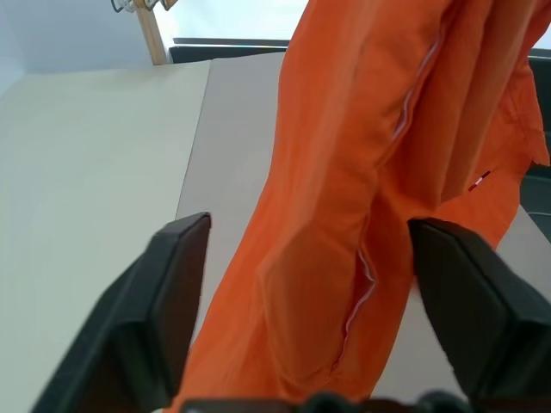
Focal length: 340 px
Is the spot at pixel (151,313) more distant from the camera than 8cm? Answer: no
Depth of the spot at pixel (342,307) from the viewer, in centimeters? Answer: That's 9.2cm.
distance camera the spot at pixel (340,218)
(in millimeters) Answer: 84mm, roughly.
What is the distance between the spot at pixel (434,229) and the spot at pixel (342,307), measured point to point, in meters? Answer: Somewhere around 0.032m.
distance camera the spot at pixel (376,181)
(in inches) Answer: It's about 3.3in away.
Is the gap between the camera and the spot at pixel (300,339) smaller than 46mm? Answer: no
